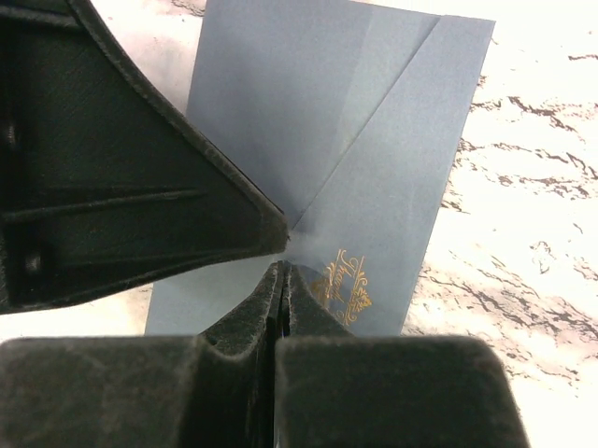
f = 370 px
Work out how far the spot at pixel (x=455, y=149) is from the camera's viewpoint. ~13.6 centimeters
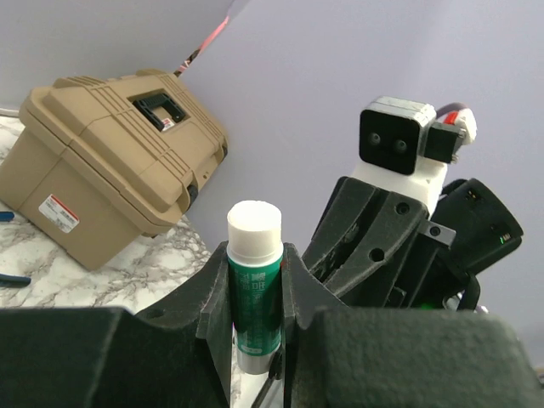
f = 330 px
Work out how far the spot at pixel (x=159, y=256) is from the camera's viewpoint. ~70.6 centimeters
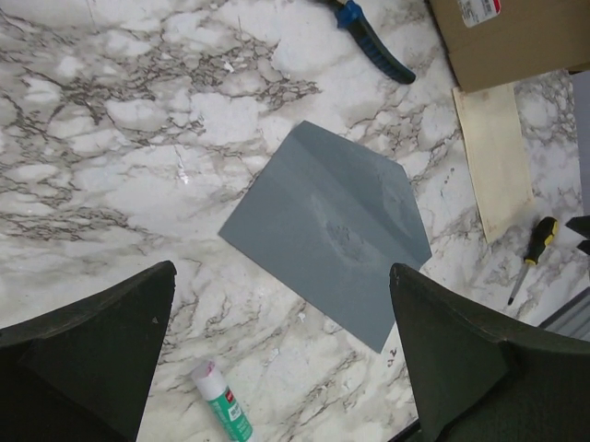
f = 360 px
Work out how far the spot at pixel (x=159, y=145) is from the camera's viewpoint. ~26.4 centimeters
